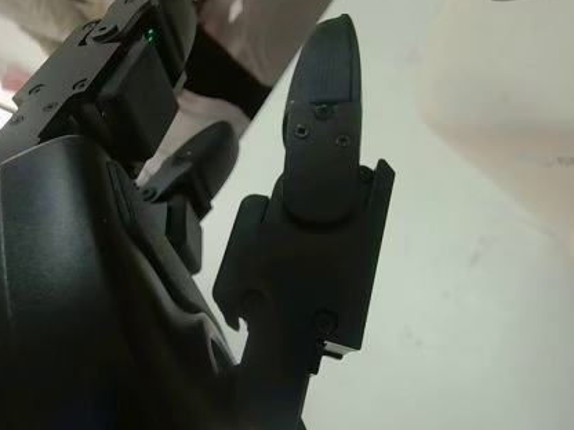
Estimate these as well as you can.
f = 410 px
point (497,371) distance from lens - 23.7 centimeters
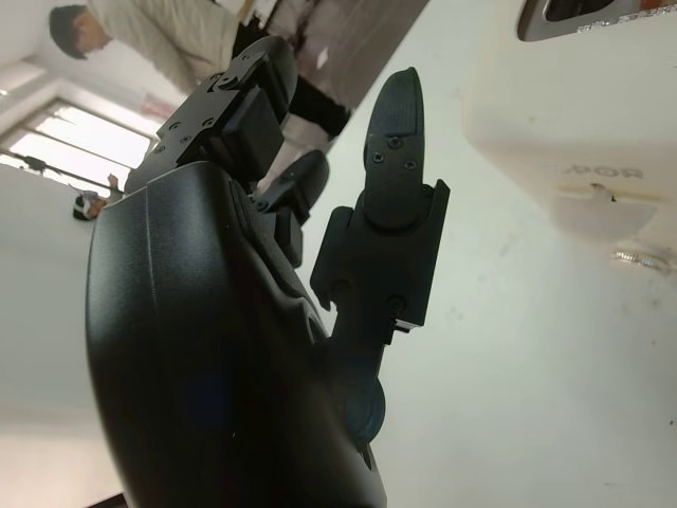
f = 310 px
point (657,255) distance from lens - 15.1 centimeters
